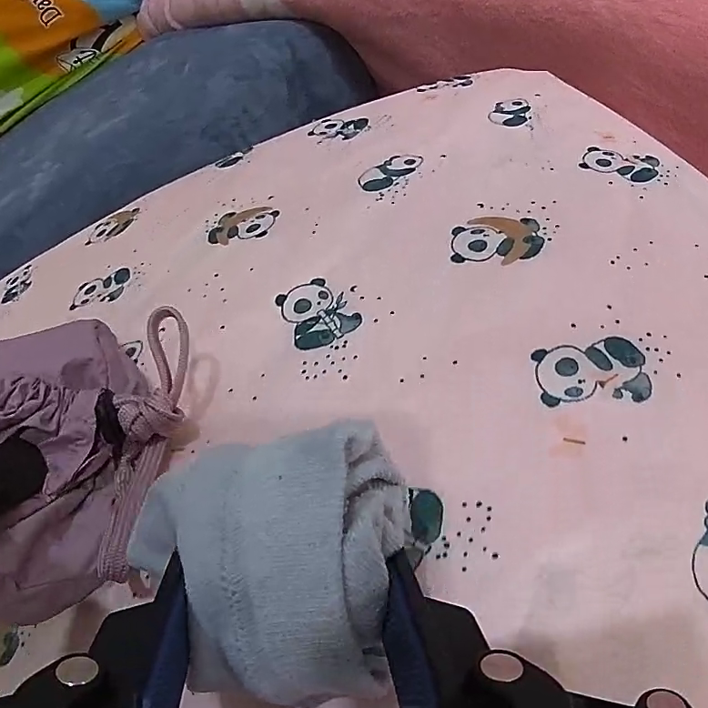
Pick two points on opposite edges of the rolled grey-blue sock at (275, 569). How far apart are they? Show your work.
Actual size ≈ 5.7 cm
Edges: (251, 444), (303, 707)
Size in pixels = √((303 - 251)² + (707 - 444)²) = 268 px
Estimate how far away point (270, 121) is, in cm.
49.5
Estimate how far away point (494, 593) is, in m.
0.122
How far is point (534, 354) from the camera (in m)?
0.154
